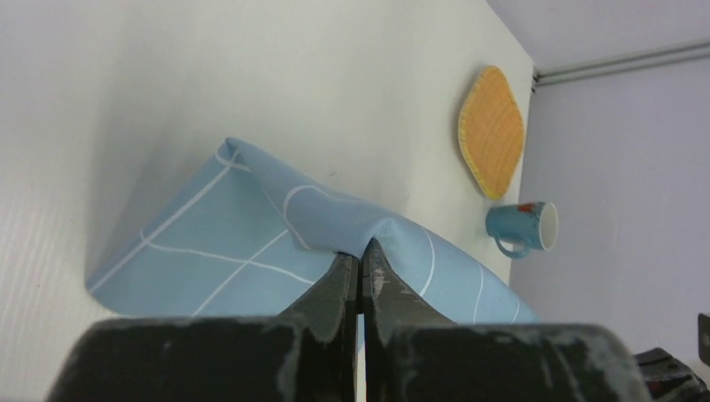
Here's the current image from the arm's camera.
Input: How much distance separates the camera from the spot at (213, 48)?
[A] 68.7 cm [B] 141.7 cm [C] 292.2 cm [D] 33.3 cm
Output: [D] 33.3 cm
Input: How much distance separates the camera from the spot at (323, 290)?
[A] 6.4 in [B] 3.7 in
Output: [B] 3.7 in
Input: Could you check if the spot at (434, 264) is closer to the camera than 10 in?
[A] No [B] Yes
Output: [B] Yes
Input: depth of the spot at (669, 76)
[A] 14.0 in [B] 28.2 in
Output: [B] 28.2 in
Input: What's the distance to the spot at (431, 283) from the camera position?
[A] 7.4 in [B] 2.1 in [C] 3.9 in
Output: [A] 7.4 in
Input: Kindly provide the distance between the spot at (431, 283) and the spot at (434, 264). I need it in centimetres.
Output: 0.9 cm.
